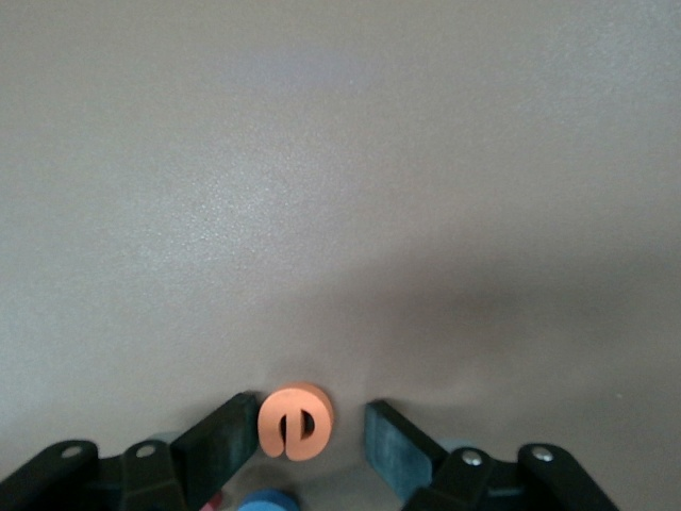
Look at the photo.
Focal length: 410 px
what depth is the surface at x=147, y=103 at
[1] 2.1 in
[2] 6.1 in
[3] 3.6 in
[4] 1.3 in
2
Range to the surface at x=430, y=208?
[1] 2.1 in
[2] 5.7 in
[3] 3.5 in
2
How far off is the surface at x=430, y=208 from the surface at x=663, y=67?
[1] 6.8 in
[2] 3.5 in
2
From where this photo was taken, how far away is the surface at x=663, y=67?
[1] 5.4 in
[2] 2.9 in
1
distance from camera to the surface at x=502, y=203?
[1] 5.6 in
[2] 2.6 in
1
